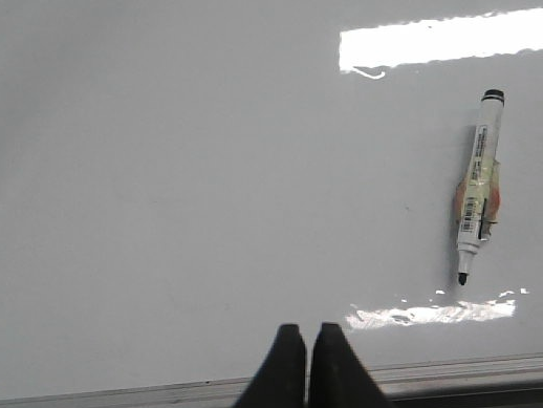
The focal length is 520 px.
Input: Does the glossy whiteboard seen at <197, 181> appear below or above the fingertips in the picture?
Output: Above.
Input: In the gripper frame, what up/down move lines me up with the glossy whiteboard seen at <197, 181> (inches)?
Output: Down 1.4 inches.
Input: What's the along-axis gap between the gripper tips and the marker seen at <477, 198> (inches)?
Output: 8.8 inches.
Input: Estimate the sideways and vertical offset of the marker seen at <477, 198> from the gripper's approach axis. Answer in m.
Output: Right 0.114 meters, down 0.038 meters.
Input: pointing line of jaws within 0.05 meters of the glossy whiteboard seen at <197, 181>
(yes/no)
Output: No.
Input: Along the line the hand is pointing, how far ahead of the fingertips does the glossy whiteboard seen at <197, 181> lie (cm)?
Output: 25.7 centimeters.
